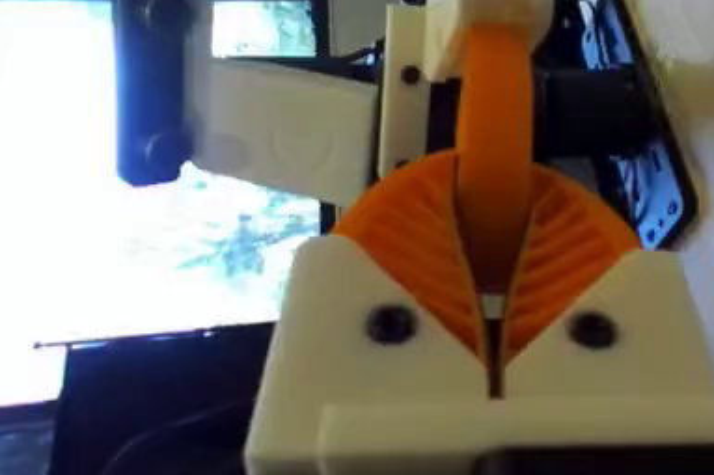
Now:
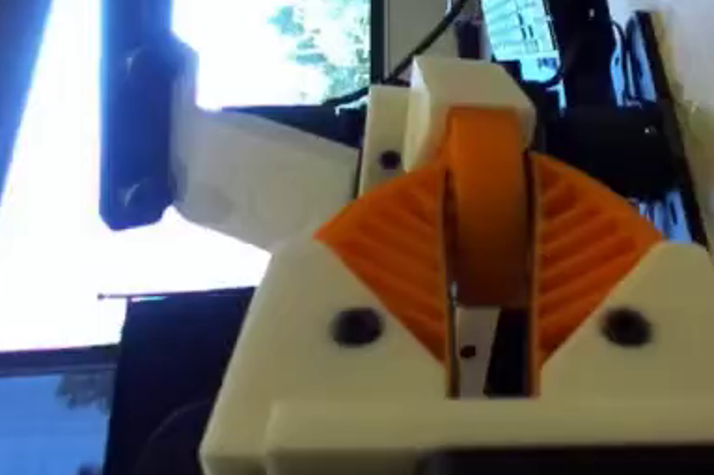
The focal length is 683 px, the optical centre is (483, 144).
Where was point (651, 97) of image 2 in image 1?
[627, 60]
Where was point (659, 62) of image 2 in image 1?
[631, 28]
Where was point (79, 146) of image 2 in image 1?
[9, 192]
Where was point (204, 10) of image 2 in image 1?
hidden
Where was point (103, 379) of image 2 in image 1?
[38, 438]
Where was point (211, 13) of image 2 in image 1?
hidden
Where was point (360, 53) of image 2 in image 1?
hidden
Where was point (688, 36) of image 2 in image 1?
out of view
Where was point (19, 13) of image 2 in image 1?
out of view
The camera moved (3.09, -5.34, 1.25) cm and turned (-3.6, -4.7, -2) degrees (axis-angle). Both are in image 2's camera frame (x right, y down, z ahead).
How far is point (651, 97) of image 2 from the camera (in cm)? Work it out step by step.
Match in image 1: (627, 60)
Lens distortion: small
With the camera's turn undone = (627, 60) rotated by (3.6, 4.7, 2) degrees = (692, 20)
Parallax in y = 20 - 97 = -77 px
Pixels from centre = 20 - 144 = -124 px
Depth = (focal length * move down - pixels from centre * move ahead) / parallax = (683 * (-5.34) - (-124) * 1.25) / (-77) = (-3647.22 - (-155)) / (-77) = -3492.22 / (-77) = 45.4 cm
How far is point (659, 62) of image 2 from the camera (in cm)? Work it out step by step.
Match in image 1: (631, 28)
Lens distortion: small
With the camera's turn undone = (631, 28) rotated by (3.6, 4.7, 2) degrees = (698, -13)
Parallax in y = -13 - 62 = -75 px
Pixels from centre = -13 - 144 = -157 px
Depth = (focal length * move down - pixels from centre * move ahead) / parallax = (683 * (-5.34) - (-157) * 1.25) / (-75) = (-3647.22 - (-196.25)) / (-75) = -3450.97 / (-75) = 46.0 cm
